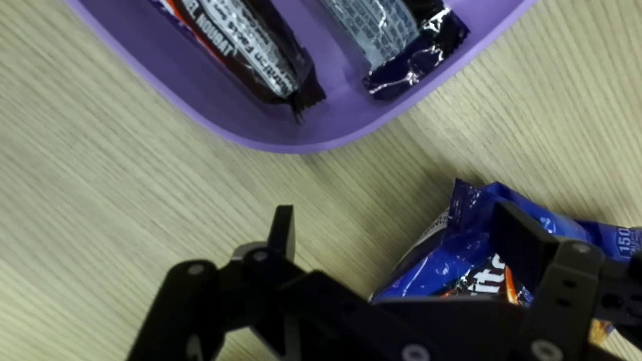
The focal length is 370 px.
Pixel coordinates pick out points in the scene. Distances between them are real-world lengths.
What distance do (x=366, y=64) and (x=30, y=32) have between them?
144 millimetres

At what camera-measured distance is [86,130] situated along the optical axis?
17.4 cm

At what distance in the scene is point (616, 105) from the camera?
0.632ft

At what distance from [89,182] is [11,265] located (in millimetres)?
69

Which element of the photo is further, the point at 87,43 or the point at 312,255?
the point at 312,255

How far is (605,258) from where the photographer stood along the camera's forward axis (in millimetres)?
117

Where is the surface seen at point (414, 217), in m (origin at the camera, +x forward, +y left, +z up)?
(0.209, -0.052, -0.021)

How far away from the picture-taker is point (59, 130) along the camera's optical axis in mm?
173

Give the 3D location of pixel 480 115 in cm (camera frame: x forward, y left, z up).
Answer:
(18.9, -8.0, 3.3)

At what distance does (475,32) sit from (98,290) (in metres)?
0.24

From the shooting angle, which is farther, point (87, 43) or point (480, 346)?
point (87, 43)

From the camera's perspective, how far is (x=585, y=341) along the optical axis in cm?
7.4

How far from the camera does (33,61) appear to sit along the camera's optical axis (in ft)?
0.53

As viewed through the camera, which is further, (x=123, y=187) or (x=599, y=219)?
(x=599, y=219)

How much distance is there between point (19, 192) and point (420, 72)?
0.20 metres

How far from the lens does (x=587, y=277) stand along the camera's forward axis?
3.80 inches

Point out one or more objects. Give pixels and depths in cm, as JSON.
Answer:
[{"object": "purple plate", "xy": [311, 143], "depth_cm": 15.5}, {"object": "shiny blue chip bag", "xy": [426, 270], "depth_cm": 17.0}]

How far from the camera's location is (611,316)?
115 millimetres
